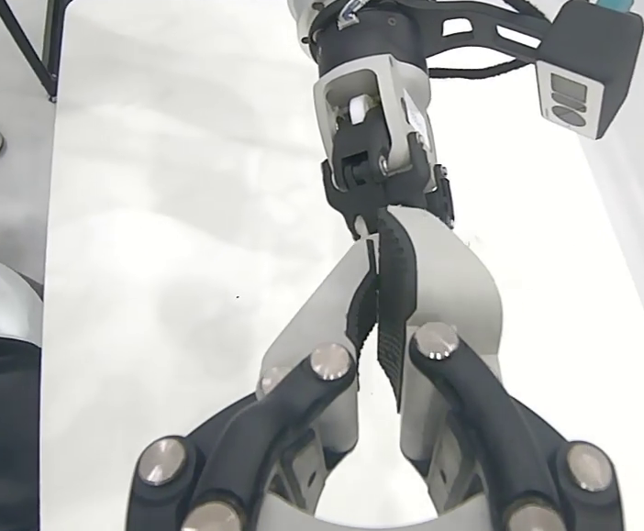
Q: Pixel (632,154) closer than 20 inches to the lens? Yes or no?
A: no
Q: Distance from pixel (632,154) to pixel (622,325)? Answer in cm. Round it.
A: 111 centimeters
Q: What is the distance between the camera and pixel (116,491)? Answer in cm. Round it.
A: 36 centimeters
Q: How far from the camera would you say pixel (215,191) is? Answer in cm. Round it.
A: 44 centimeters
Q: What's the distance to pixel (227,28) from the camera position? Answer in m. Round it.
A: 0.49 meters
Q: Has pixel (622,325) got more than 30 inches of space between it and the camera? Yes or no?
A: no
